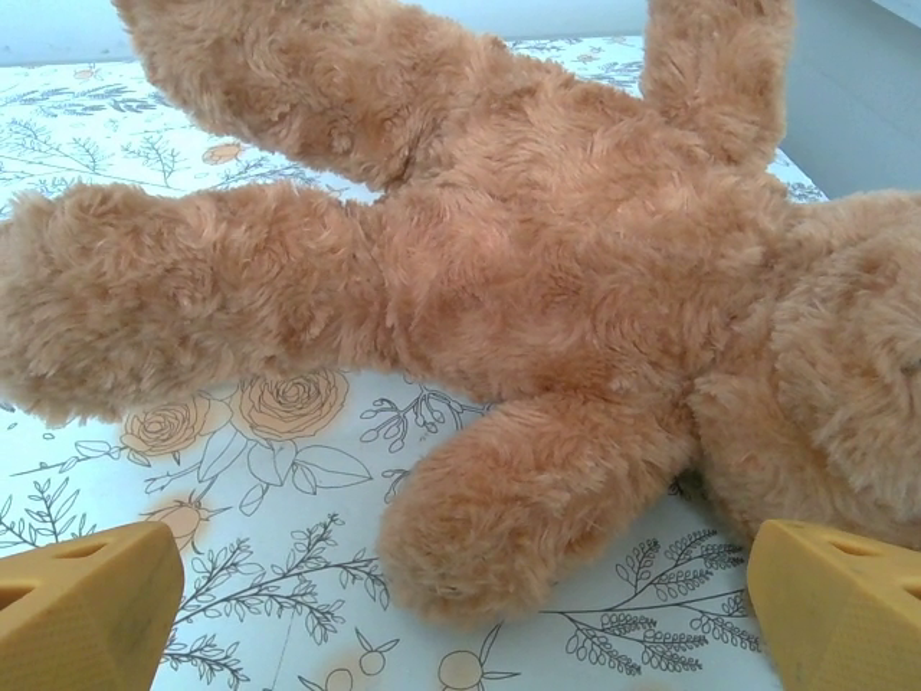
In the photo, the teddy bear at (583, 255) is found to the right of the gripper.
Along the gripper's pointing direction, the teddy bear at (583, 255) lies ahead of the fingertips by 6.9 centimeters.
